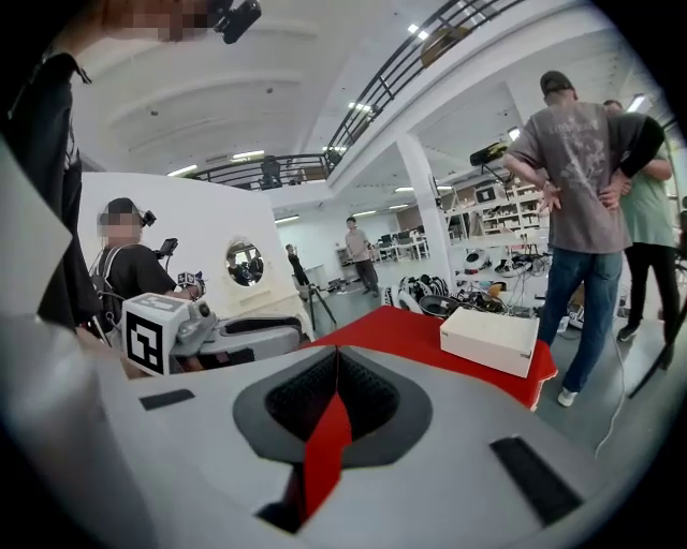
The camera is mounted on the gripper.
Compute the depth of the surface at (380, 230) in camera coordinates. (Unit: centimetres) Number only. 598.8
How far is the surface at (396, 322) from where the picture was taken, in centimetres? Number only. 66.8
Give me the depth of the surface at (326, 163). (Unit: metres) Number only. 3.969
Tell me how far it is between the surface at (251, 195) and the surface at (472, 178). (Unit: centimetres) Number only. 307.2
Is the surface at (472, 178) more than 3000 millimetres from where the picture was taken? No
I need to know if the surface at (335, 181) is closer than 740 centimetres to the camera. Yes
